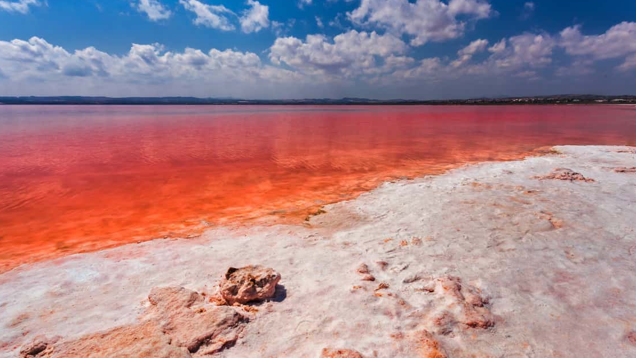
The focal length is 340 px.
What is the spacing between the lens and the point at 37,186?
9077 millimetres

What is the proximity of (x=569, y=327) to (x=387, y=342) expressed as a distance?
1728mm

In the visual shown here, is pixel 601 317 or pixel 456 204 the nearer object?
pixel 601 317

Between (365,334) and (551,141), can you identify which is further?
(551,141)

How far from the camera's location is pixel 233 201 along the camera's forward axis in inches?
302

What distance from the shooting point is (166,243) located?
517 cm

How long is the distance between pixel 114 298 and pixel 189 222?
8.91 ft

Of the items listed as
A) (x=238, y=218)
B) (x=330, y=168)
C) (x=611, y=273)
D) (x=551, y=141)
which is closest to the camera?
(x=611, y=273)

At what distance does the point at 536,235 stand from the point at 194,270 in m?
4.92

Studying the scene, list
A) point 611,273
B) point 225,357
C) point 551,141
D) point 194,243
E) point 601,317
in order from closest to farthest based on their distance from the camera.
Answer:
point 225,357 < point 601,317 < point 611,273 < point 194,243 < point 551,141

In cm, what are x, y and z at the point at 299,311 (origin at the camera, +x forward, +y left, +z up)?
(340, 19, -135)

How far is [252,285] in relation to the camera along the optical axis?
357cm

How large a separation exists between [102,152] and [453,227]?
15093 mm

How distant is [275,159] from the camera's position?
512 inches

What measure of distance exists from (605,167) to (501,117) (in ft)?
113

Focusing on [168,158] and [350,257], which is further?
[168,158]

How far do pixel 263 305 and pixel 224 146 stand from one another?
45.8ft

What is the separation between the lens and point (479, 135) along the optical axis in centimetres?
2103

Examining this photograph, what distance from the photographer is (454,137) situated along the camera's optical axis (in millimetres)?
20185

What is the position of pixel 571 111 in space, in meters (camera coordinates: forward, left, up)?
(52.76, -38.51, 10.21)

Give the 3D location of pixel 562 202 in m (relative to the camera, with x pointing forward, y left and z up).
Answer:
(6.56, -4.63, -0.45)

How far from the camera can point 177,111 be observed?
223 ft

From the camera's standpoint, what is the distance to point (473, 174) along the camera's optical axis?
9313mm
